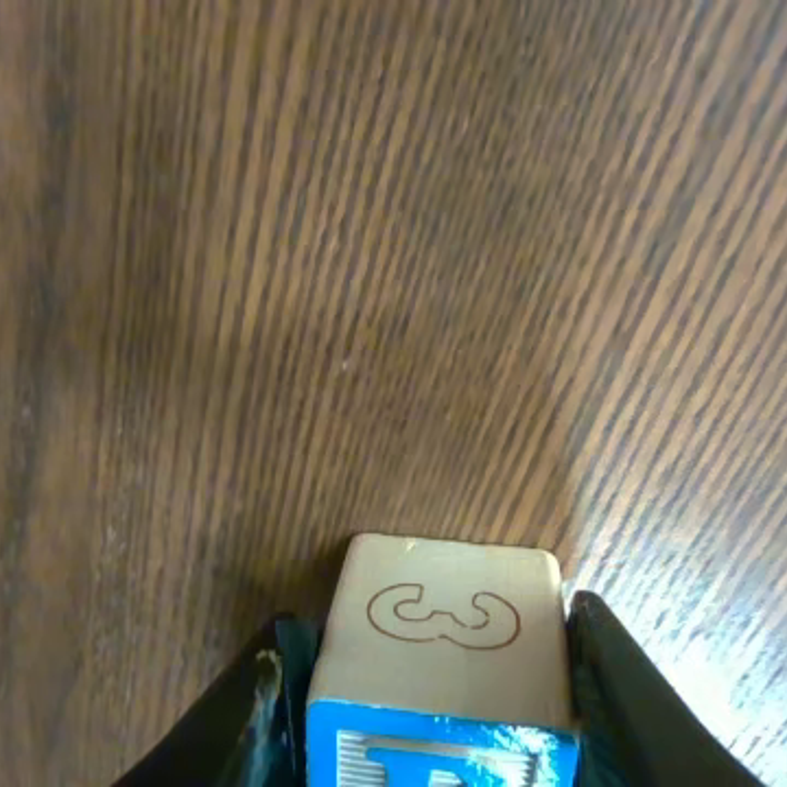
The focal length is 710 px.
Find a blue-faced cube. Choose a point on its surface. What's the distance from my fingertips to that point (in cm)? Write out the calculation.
Where the fingertips would meet: pixel (409, 646), depth ≈ 9.5 cm
Blue-faced cube: pixel (442, 674), depth ≈ 8.0 cm
Forward = object depth - fingertip depth = 8.0 - 9.5 = -1.5 cm
Right of the fingertips ≈ 0.4 cm
Down from the fingertips ≈ -0.2 cm
Straight-line distance = √(forward² + right² + down²) = √((-1.5)² + 0.4² + (-0.2)²) = 1.6 cm
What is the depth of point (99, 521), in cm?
10.7
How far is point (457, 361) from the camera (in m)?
0.089
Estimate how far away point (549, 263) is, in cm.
8.2
